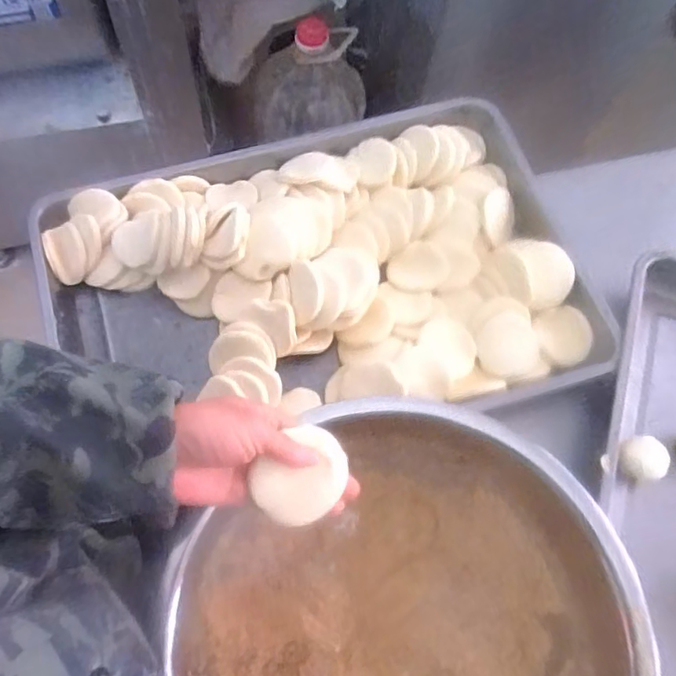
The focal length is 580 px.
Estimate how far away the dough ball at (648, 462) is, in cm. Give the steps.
Edge pixels: (618, 459), (671, 459)
True size ≈ 5.6 cm
Size in pixels = 671 - 618 = 53 px
Distance = focal length · true size / size in pixels = 580 · 5.6 / 53 = 61.3 cm
